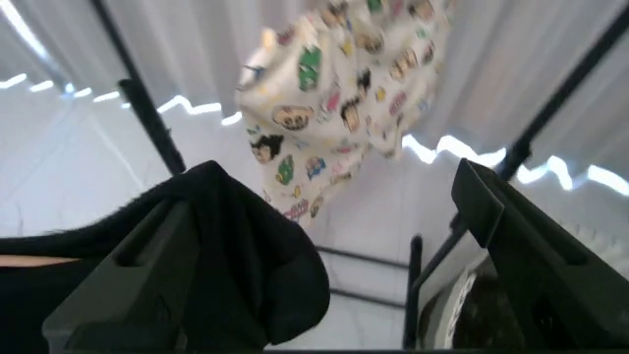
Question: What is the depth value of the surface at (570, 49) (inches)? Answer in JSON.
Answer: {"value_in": 37.0}

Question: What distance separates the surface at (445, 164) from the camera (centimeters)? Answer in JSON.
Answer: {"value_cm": 135.3}

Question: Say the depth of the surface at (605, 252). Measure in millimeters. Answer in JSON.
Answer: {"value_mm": 712}

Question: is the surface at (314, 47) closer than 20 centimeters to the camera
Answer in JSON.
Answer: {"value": false}

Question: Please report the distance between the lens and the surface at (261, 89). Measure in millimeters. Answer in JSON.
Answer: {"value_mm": 344}

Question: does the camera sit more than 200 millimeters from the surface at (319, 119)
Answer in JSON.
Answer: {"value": true}

